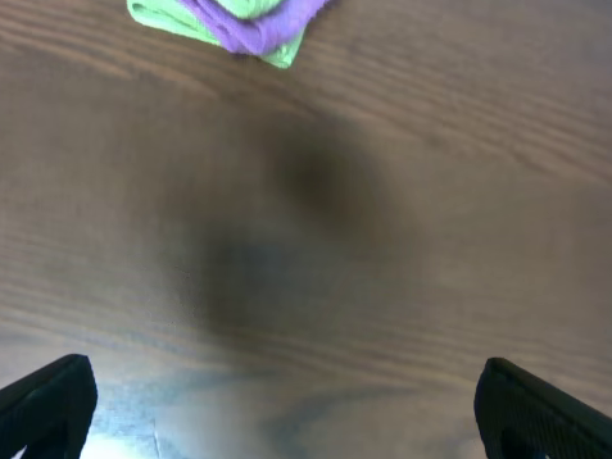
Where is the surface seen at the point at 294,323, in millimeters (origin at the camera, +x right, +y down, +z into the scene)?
(-8, 61, 271)

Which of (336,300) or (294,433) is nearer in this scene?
(294,433)

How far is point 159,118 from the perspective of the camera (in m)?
0.283

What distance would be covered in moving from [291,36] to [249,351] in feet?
0.729

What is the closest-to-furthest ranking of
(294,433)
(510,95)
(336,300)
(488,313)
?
(294,433) < (336,300) < (488,313) < (510,95)

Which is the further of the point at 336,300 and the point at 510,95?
the point at 510,95

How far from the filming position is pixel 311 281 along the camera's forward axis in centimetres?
28.0

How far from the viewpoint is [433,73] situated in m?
0.352

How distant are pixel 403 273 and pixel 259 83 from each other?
0.571 feet

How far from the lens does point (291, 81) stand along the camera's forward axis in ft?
1.038

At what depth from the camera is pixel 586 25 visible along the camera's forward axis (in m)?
0.413

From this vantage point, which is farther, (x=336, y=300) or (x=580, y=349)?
(x=580, y=349)

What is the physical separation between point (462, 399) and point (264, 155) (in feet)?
0.704

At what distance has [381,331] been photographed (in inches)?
11.17

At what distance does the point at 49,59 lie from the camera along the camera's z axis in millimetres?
274

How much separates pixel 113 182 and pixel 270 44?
140 mm

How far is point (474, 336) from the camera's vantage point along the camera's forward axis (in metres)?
0.299

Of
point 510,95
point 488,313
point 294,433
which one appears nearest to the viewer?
point 294,433

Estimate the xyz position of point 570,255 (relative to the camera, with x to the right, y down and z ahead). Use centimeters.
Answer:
(20.7, 2.1, 33.8)

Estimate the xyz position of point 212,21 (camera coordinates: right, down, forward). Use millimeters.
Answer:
(-64, -142, 280)

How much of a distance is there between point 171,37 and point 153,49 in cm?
1.7

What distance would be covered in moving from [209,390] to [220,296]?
0.056 m

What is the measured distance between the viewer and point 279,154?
0.979 ft
